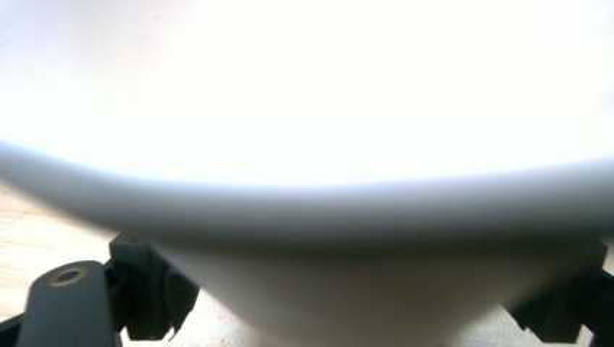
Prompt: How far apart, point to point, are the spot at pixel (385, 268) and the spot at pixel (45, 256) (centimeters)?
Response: 15.1

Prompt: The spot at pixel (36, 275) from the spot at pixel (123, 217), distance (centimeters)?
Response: 6.6

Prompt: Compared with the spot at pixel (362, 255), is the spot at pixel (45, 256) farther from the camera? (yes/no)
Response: Yes

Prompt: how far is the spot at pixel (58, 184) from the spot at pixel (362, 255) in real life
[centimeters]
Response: 13.1

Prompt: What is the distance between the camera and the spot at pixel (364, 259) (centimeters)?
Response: 8.5

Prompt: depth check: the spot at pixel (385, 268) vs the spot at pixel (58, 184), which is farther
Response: spot at pixel (58, 184)

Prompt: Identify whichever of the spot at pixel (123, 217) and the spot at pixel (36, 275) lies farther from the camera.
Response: spot at pixel (36, 275)

